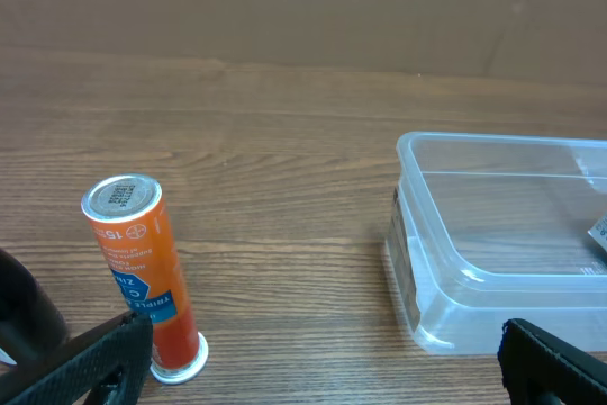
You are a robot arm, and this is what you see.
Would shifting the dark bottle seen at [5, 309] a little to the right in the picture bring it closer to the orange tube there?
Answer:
yes
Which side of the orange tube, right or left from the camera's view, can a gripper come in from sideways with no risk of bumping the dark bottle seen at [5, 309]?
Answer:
right
